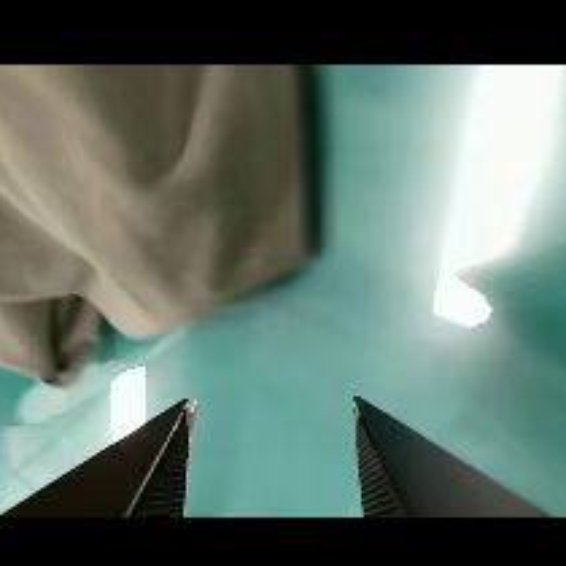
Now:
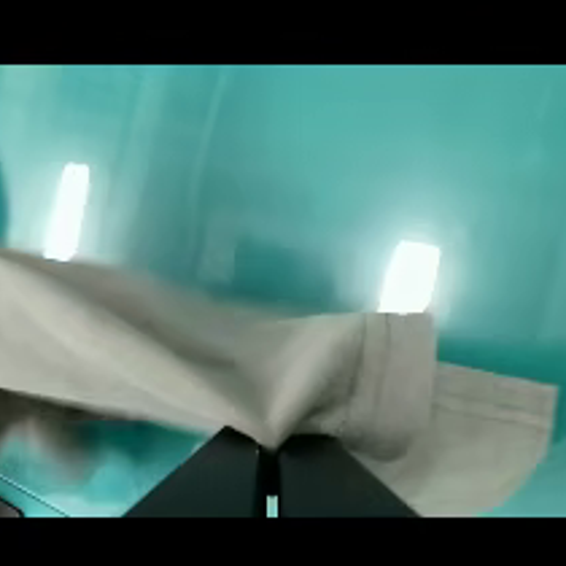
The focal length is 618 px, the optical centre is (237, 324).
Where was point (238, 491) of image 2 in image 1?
on the gripper
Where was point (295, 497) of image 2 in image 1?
on the gripper
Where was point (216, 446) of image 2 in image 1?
on the gripper
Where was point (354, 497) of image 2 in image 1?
on the gripper
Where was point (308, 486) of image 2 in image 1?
on the gripper
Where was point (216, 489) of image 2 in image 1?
on the gripper
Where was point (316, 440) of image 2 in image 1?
on the gripper
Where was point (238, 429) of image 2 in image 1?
on the gripper
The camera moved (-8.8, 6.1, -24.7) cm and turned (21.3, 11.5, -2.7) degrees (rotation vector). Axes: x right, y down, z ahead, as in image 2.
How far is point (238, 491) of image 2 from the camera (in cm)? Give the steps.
Same point in image 1: it moves with the camera, so can't triangulate
Depth by eye: about 11.3 cm
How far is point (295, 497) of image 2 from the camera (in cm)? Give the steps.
Same point in image 1: it moves with the camera, so can't triangulate
Depth by eye: about 11.0 cm
